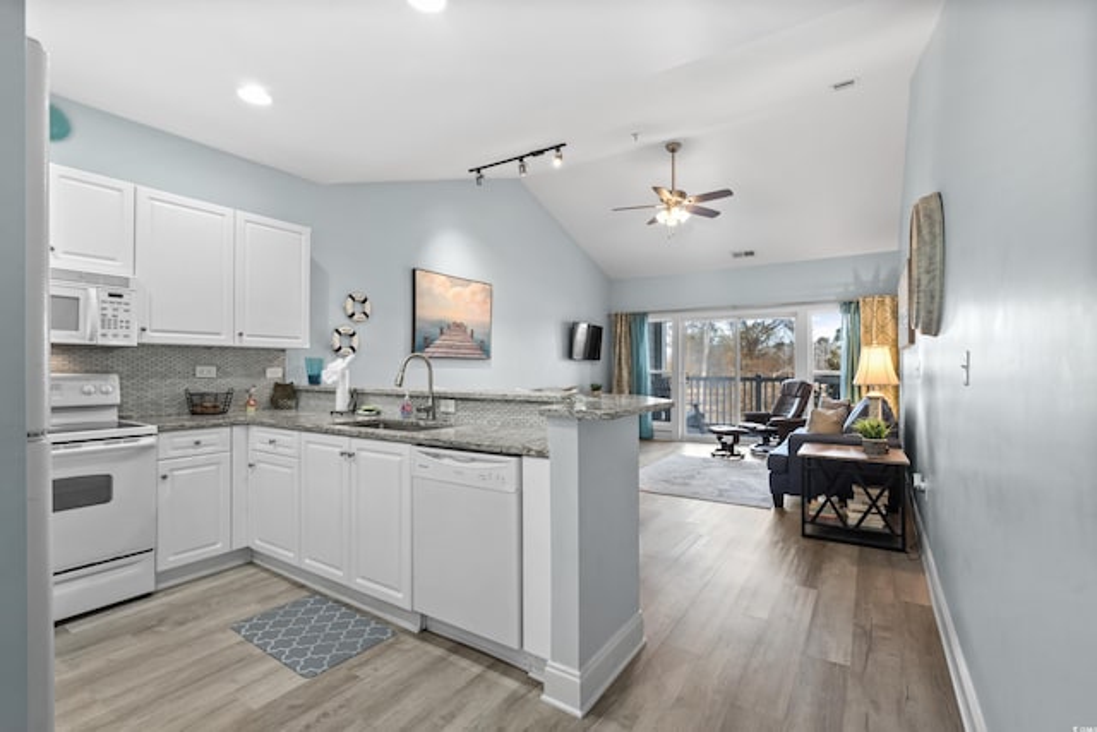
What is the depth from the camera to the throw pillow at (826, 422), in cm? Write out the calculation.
Edges: (807, 420), (843, 420)
Actual span across the view ≈ 29.8 cm
Span in the image = 843 − 807 = 36 px
Focal length ≈ 520 px
Distance from the camera = focal length × actual span / span in the image = 520 × 29.8 / 36 = 430.4 cm
